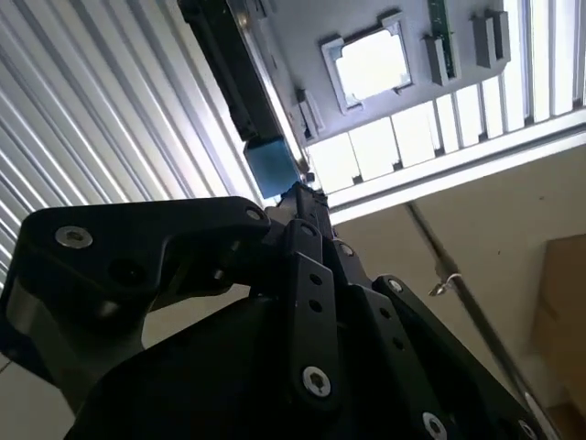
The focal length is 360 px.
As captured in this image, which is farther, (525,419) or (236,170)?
(236,170)

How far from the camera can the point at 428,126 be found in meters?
0.33

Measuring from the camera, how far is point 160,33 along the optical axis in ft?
0.96

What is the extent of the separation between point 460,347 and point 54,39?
361 millimetres

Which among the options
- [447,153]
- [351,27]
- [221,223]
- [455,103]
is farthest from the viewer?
[447,153]

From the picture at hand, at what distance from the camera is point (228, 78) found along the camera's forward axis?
0.15 metres

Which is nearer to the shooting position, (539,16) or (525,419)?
(525,419)

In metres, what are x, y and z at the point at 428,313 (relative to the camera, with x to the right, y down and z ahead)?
(0.041, 0.029, 0.109)

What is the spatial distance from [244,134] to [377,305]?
0.351ft

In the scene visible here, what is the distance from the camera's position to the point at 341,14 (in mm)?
272

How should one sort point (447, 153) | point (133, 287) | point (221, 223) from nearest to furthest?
point (133, 287) → point (221, 223) → point (447, 153)

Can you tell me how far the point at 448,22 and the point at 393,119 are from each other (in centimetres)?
8.6

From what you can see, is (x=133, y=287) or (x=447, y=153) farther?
(x=447, y=153)

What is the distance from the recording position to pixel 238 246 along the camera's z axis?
10.6 cm

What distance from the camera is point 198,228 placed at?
0.09m

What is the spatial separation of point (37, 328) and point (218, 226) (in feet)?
0.15

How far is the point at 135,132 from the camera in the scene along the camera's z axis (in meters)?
0.34

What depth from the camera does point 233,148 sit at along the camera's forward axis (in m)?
0.34

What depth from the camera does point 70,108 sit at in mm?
326

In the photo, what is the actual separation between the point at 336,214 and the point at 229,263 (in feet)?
0.92

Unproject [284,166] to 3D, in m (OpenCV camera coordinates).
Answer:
(-0.004, -0.025, 0.175)

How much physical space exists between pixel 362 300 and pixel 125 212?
2.48 inches

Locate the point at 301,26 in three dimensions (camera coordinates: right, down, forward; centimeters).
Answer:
(0.8, -14.7, 27.6)
